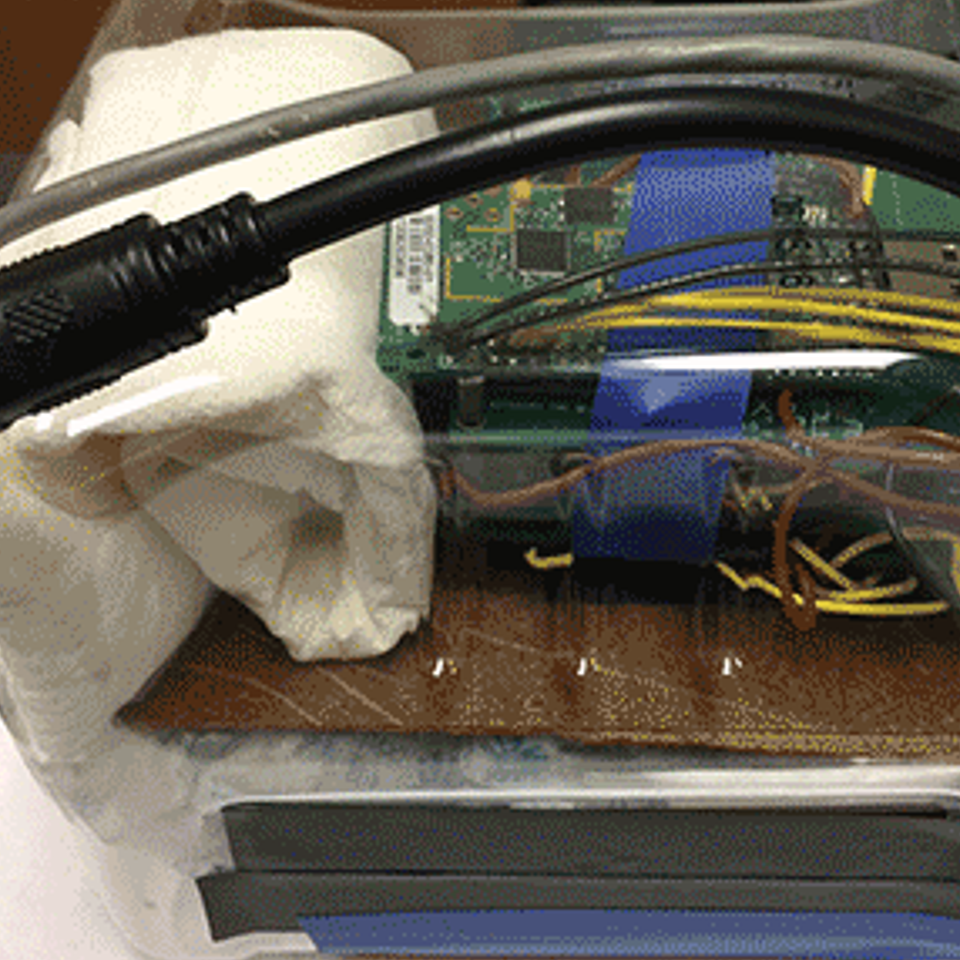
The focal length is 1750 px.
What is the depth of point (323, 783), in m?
0.316
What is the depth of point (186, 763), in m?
0.316
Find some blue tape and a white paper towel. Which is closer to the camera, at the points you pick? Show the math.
Blue tape: at (679, 931), depth ≈ 32.1 cm
White paper towel: at (196, 427), depth ≈ 28.9 cm
Comparison: 28.9 < 32.1
Answer: white paper towel
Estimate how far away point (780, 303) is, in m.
0.317
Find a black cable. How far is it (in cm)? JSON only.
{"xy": [243, 250], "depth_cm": 23.5}
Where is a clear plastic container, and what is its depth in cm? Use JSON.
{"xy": [636, 518], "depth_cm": 32.3}
